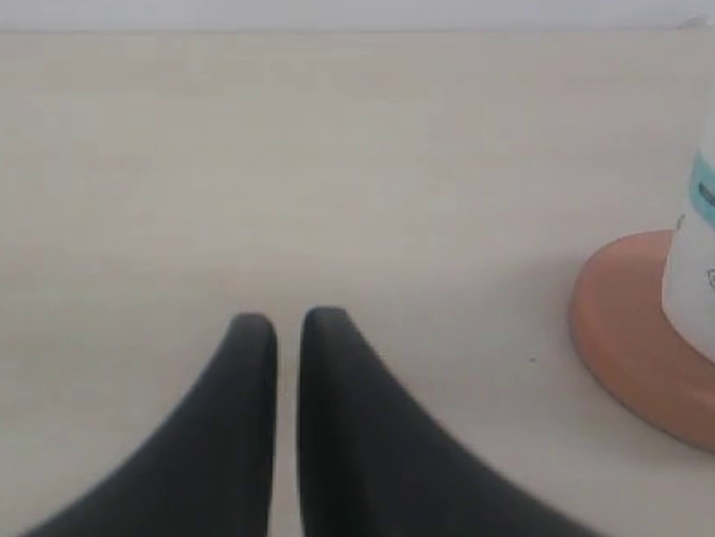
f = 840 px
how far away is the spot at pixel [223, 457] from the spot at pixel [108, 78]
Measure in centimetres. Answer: Around 54.8 cm.
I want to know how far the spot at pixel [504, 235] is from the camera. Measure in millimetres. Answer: Around 454 mm.
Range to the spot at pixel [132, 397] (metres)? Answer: 0.350 m from the camera.
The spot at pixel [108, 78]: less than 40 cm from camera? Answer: no
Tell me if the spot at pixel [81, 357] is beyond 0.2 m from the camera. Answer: yes
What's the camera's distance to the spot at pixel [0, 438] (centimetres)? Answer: The depth is 32.9 cm.
